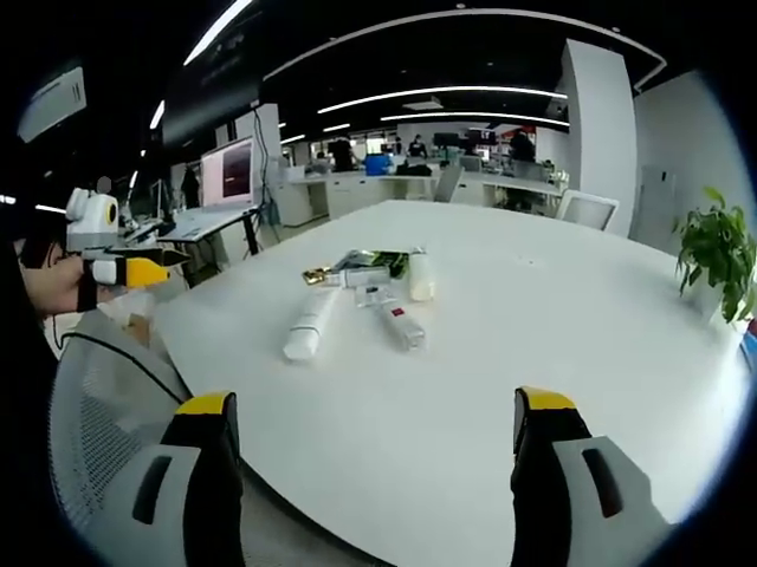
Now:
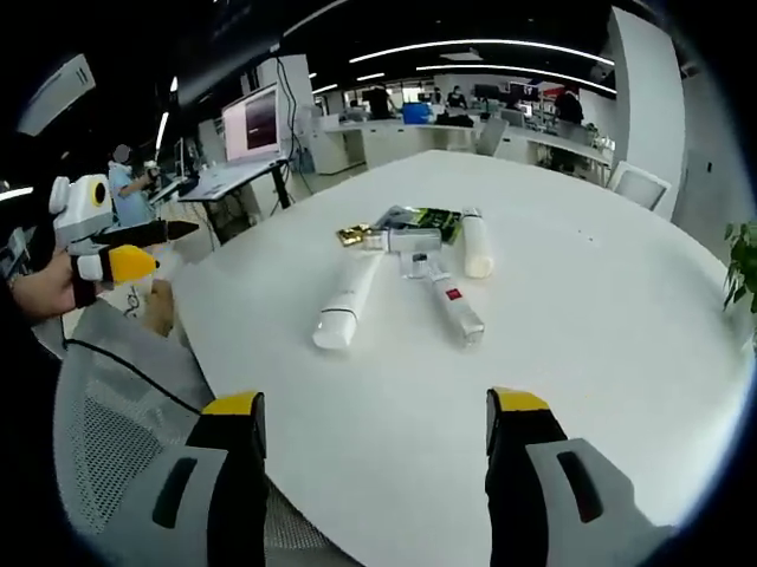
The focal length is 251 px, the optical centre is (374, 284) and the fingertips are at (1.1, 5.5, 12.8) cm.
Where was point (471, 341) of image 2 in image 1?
[414, 346]
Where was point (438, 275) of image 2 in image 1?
[386, 300]
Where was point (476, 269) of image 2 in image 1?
[419, 293]
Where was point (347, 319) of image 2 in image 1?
[311, 335]
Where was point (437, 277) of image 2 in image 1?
[385, 301]
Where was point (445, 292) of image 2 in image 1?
[391, 311]
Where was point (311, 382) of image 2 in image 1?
[282, 385]
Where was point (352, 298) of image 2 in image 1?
[316, 319]
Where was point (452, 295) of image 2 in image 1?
[396, 313]
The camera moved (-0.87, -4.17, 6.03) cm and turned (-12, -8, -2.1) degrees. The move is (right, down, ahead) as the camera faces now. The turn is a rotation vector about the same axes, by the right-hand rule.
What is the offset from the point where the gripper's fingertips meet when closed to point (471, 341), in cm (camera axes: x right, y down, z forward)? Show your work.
Same point in image 1: (414, 346)
Lens distortion: small
Without the rotation = (414, 346) rotated by (12, 8, 2.1) degrees = (448, 295)
Disparity in y = 295 − 341 = -46 px
Pixels from centre = 295 − 284 = 11 px
Depth = (focal length × move down − pixels from centre × move ahead) ÷ disparity = (251 × (-4.17) − 11 × 6.03) ÷ (-46) = (-1046.67 − 66.33) ÷ (-46) = -1113 ÷ (-46) = 24.2 cm
Right of the camera ≈ 10.1 cm
Down from the camera ≈ 6.0 cm
Offset = (right, down, depth) − fingertips = (10.1, 6.0, 24.2) − (1.1, 5.5, 12.8) = (9.0, 0.5, 11.4) cm
Would the fingertips close on that exact spot? no
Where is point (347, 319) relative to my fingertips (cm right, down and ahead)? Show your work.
Same point in image 1: (311, 335)
Lens distortion: small
Without the rotation = (311, 335) rotated by (12, 8, 2.1) degrees = (347, 279)
Disparity in y = 279 − 319 = -40 px
Pixels from centre = 279 − 284 = -5 px
Depth = (focal length × move down − pixels from centre × move ahead) ÷ disparity = (251 × (-4.17) − (-5) × 6.03) ÷ (-40) = (-1046.67 − (-30.15)) ÷ (-40) = -1016.52 ÷ (-40) = 25.4 cm
Right of the camera = (x − centre x) × depth ÷ focal length = (347 − 374) × 25.4 ÷ 251 = -2.7 cm
Down from the camera = (y − centre y) × depth ÷ focal length = (319 − 284) × 25.4 ÷ 251 = 3.5 cm
Offset = (right, down, depth) − fingertips = (-2.7, 3.5, 25.4) − (1.1, 5.5, 12.8) = (-3.8, -2.0, 12.6) cm
Would the fingertips close on that exact spot? no
